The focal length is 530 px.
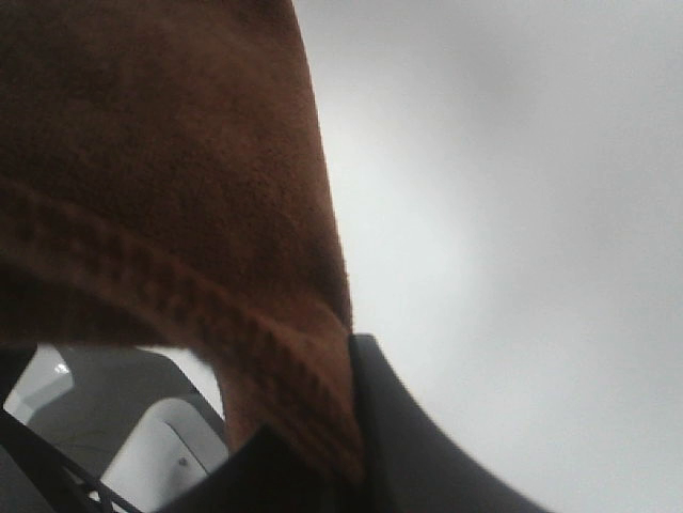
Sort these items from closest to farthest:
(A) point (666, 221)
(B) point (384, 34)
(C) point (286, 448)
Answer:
(C) point (286, 448), (A) point (666, 221), (B) point (384, 34)

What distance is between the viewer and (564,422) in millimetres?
310

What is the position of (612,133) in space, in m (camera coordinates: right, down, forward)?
(0.158, -0.062, 0.316)

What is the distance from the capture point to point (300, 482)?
6.6 cm

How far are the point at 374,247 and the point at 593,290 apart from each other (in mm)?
144

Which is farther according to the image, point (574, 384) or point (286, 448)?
point (574, 384)

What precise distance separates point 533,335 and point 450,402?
0.221 ft

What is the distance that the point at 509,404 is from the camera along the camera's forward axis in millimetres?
325

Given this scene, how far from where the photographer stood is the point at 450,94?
368mm

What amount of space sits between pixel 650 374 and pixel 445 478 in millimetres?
277

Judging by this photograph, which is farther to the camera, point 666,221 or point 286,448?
point 666,221

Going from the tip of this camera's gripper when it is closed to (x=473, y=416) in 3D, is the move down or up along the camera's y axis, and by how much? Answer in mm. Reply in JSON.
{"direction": "down", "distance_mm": 79}

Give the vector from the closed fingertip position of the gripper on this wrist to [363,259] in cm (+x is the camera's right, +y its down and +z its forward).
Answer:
(1.5, -1.6, 26.5)

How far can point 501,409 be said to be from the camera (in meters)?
0.326

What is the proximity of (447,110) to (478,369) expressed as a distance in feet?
0.568

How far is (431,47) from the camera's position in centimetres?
37.9

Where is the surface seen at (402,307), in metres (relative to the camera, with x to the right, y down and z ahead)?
(0.042, 0.047, 0.366)

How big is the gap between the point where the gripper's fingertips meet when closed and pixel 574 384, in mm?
237

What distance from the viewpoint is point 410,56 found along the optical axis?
387mm

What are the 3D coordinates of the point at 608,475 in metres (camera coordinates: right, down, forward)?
(0.147, 0.130, 0.296)

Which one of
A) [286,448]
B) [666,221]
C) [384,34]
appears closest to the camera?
[286,448]

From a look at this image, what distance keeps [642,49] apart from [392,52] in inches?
6.39

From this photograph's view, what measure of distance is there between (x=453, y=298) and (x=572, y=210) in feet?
0.297

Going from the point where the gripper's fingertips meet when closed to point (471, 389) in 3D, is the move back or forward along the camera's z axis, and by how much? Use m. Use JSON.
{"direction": "forward", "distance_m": 0.216}

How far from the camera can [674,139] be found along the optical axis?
300 mm

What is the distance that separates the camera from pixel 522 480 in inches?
12.44
